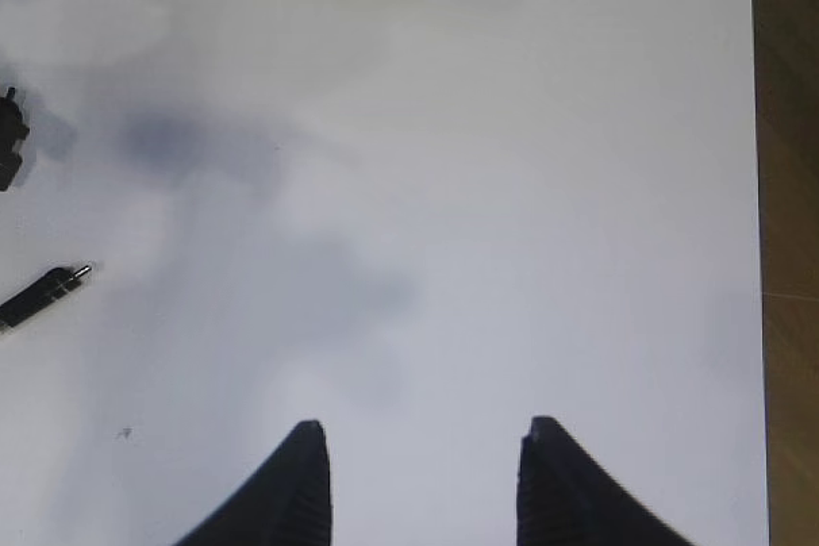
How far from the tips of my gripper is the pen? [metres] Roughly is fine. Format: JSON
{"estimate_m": 0.33}
